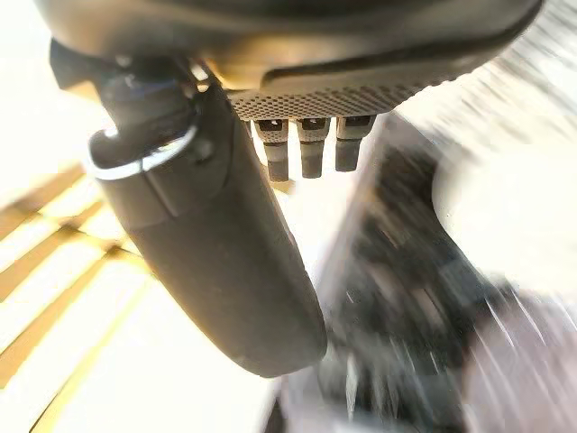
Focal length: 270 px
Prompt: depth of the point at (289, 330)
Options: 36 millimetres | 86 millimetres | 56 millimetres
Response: 86 millimetres

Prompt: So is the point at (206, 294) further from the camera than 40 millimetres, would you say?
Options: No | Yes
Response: Yes

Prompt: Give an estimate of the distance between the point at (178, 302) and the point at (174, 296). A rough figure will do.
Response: 3 millimetres

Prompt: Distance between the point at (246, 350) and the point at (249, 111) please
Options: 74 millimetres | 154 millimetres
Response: 74 millimetres

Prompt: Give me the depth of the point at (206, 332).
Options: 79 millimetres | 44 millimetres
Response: 79 millimetres

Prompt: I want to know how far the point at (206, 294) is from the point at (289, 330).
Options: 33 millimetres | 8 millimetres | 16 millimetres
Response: 33 millimetres

